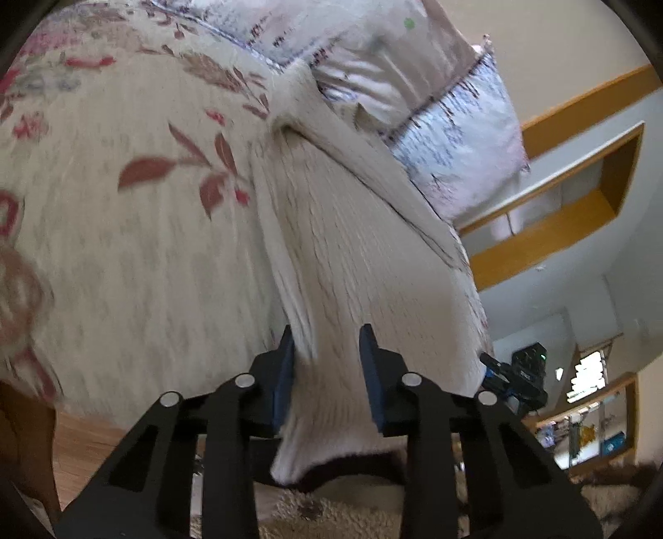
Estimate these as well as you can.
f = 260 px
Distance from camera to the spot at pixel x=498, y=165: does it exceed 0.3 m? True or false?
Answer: True.
